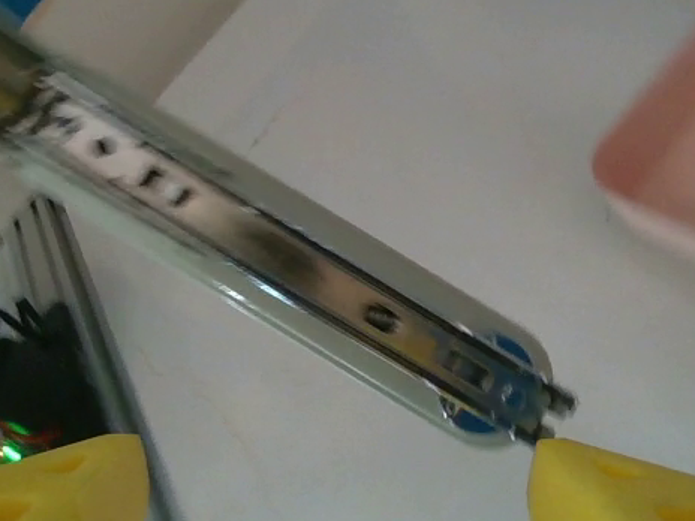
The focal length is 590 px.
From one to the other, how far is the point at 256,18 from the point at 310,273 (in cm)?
53.2

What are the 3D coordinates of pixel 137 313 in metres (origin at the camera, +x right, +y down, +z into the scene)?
(-0.169, 0.043, 0.469)

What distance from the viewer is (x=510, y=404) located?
0.128 meters

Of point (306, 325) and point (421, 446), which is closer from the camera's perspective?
point (306, 325)

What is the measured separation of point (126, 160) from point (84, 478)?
0.227ft

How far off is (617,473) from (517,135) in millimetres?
290

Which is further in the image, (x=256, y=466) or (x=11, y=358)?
(x=11, y=358)

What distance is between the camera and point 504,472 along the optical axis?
0.865ft

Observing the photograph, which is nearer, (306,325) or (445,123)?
(306,325)

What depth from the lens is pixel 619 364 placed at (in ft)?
0.846

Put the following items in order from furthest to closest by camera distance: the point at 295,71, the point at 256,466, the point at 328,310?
the point at 295,71 > the point at 256,466 > the point at 328,310

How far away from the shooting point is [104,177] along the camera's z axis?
0.120m

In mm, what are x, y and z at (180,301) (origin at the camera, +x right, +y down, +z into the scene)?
(-127, 31, 445)

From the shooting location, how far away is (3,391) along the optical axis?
1.332 feet

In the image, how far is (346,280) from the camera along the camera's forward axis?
4.85 inches

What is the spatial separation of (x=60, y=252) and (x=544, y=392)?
1.846 feet

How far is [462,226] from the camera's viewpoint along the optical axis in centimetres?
33.5

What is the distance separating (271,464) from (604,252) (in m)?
0.210

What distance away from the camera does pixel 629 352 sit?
0.846ft

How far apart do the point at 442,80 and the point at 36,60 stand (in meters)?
0.315

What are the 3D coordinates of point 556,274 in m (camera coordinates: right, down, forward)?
(0.103, 0.007, 0.292)

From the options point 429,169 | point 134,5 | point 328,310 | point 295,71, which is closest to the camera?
point 328,310

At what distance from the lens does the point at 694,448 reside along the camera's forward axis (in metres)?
0.230
